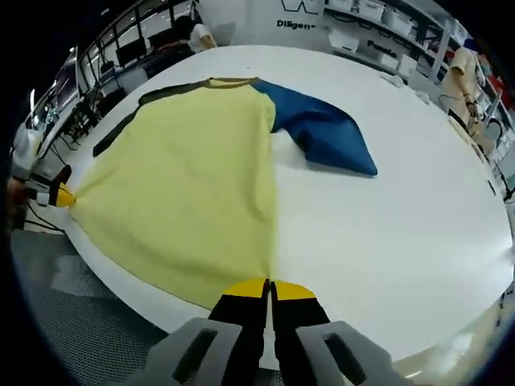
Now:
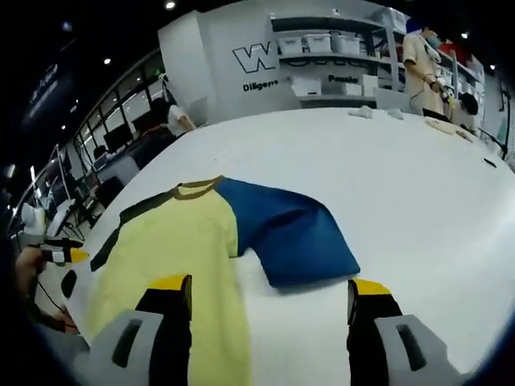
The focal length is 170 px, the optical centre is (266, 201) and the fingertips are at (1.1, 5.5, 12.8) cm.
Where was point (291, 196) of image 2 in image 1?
[324, 104]
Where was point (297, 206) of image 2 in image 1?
[329, 111]
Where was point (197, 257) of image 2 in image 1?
[233, 129]
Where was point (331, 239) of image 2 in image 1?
[356, 141]
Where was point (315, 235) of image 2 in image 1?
[344, 135]
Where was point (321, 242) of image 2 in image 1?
[349, 140]
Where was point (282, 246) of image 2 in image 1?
[316, 133]
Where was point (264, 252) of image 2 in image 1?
[299, 133]
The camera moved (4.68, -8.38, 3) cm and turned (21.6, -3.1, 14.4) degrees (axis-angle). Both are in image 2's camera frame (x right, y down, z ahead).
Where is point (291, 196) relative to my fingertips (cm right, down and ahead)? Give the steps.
Same point in image 1: (324, 104)
Lens distortion: too large to triangulate
Depth by eye ≈ 28.1 cm
Right of the camera = (x - centre x) · depth / focal length = (291 - 266) · 28.1 / 170 = 4.1 cm
Down from the camera = (y - centre y) · depth / focal length = (196 - 201) · 28.1 / 170 = -0.8 cm
Offset = (right, down, depth) - fingertips = (4.1, -0.8, 28.1) - (1.1, 5.5, 12.8) = (3.0, -6.3, 15.3) cm
Would closing now pinch that exact spot? no
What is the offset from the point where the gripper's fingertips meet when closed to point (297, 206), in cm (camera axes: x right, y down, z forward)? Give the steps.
Same point in image 1: (329, 111)
Lens distortion: too large to triangulate
Depth by eye ≈ 26.2 cm
Right of the camera = (x - centre x) · depth / focal length = (297 - 266) · 26.2 / 170 = 4.8 cm
Down from the camera = (y - centre y) · depth / focal length = (206 - 201) · 26.2 / 170 = 0.8 cm
Offset = (right, down, depth) - fingertips = (4.8, 0.8, 26.2) - (1.1, 5.5, 12.8) = (3.7, -4.7, 13.4) cm
Would closing now pinch that exact spot? no
